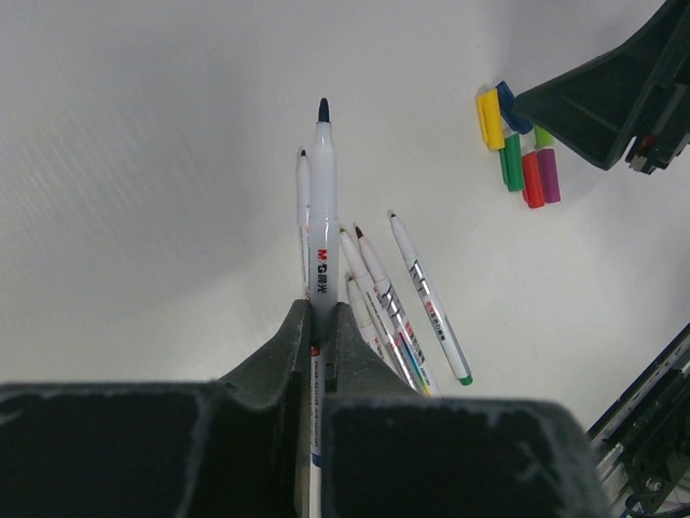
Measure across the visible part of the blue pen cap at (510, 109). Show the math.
Real size ≈ 4.1 cm
Edge pixels: (496, 87), (525, 133)
Size in pixels = √((525 − 496)² + (133 − 87)²) = 54 px
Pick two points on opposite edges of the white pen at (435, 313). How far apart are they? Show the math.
Real size ≈ 13.0 cm
Edge pixels: (391, 212), (467, 385)
Size in pixels = √((467 − 391)² + (385 − 212)²) = 189 px
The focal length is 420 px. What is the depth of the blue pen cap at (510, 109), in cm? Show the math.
Depth = focal length × real size / size in pixels = 420 × 4.1 / 54 = 31.9 cm
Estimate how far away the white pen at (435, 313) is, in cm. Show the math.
Depth = focal length × real size / size in pixels = 420 × 13.0 / 189 = 28.9 cm
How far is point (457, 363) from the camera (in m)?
0.29
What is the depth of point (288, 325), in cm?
11.8
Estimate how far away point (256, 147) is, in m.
0.23
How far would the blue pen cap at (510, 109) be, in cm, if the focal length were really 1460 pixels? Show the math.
Depth = focal length × real size / size in pixels = 1460 × 4.1 / 54 = 110.9 cm
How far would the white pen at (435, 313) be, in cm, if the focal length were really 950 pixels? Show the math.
Depth = focal length × real size / size in pixels = 950 × 13.0 / 189 = 65.3 cm
